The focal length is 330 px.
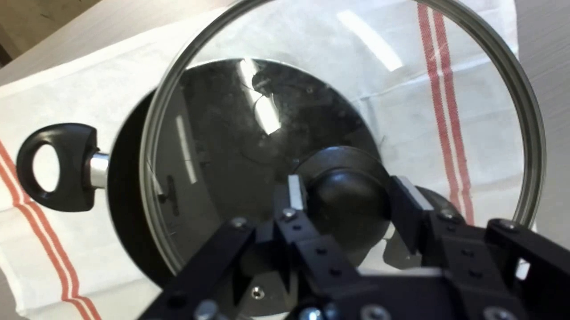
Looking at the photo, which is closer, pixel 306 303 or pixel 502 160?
pixel 306 303

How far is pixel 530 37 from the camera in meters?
0.341

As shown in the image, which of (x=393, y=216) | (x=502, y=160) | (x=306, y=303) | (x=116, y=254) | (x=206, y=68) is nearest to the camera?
(x=306, y=303)

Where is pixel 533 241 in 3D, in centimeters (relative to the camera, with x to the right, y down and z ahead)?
(8.3, 2.7, 10.9)

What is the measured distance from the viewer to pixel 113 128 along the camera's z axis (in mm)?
373

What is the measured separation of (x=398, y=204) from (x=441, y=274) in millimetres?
61

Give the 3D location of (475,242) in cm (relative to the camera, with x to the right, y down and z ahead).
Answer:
(5.9, 2.5, 10.2)

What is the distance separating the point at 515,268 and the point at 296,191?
0.281ft

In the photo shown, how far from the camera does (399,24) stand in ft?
1.113

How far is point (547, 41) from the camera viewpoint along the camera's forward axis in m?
0.341

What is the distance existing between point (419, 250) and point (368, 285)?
0.216 feet

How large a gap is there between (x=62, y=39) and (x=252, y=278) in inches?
14.33

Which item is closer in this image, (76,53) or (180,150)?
(180,150)

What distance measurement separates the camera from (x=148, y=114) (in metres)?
0.203

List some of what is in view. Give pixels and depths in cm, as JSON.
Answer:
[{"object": "knob", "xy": [349, 196], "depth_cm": 15.9}]

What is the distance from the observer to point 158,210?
8.62 inches

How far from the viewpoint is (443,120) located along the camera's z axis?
14.52 inches

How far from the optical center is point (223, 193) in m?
0.219
